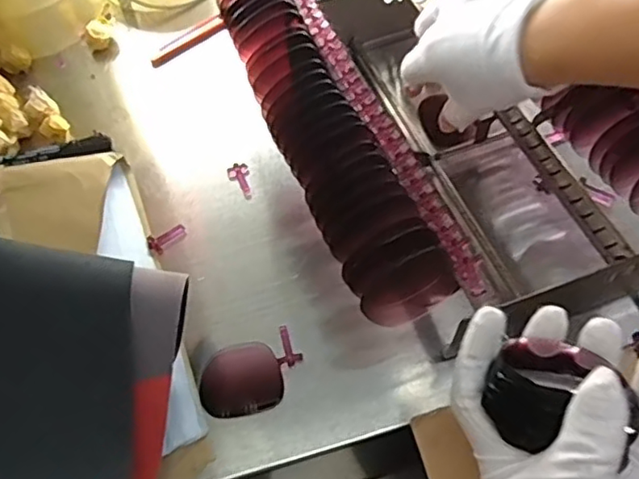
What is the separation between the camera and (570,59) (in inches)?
12.93

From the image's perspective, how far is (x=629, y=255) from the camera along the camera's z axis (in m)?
0.36

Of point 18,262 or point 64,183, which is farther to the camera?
point 64,183

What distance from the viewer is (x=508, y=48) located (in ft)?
1.15

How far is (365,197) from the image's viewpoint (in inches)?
13.65

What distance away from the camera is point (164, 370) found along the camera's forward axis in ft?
1.12

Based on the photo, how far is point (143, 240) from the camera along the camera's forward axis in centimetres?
45.1

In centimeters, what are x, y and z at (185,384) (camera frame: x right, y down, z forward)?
(-8.8, 9.5, 38.8)

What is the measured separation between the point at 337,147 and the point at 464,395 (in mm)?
162

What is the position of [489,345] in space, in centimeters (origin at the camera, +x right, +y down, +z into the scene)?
(8.0, 5.0, 28.7)

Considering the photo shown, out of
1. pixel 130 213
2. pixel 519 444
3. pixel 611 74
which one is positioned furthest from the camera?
pixel 130 213

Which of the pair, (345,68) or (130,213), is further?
(130,213)

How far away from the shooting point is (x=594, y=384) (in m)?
0.24

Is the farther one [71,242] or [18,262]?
[71,242]

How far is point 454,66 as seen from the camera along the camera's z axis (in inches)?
15.13

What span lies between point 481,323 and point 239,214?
0.23 m

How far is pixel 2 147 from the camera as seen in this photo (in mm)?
488

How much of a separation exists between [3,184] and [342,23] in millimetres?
314

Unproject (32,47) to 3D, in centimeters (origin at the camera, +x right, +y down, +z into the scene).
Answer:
(-27.0, -18.0, 56.9)

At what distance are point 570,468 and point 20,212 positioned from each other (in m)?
0.39

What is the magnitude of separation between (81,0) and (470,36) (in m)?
0.40

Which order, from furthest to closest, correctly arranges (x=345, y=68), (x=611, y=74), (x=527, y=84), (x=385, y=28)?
(x=385, y=28) → (x=345, y=68) → (x=527, y=84) → (x=611, y=74)

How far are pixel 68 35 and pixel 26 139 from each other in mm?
135
